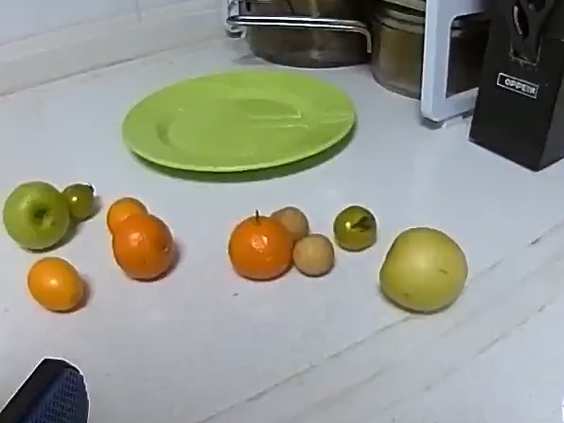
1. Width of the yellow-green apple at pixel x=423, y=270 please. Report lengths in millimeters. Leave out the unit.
50
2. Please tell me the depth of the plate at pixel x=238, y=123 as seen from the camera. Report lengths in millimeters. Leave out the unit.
563
